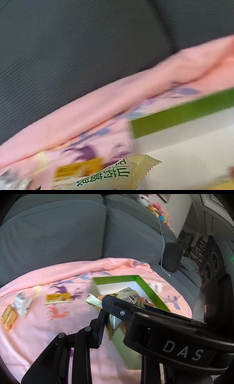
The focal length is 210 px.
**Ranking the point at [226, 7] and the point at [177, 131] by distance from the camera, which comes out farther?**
point at [226, 7]

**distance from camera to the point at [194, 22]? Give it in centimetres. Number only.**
42.5

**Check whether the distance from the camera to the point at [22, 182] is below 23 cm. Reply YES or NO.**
NO

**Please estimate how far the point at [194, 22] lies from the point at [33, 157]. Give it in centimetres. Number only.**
46.7

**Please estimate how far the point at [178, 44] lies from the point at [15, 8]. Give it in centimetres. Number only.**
36.4

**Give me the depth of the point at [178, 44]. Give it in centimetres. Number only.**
46.5

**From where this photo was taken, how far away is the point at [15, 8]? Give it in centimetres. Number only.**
37.5

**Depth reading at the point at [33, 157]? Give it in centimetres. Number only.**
40.5

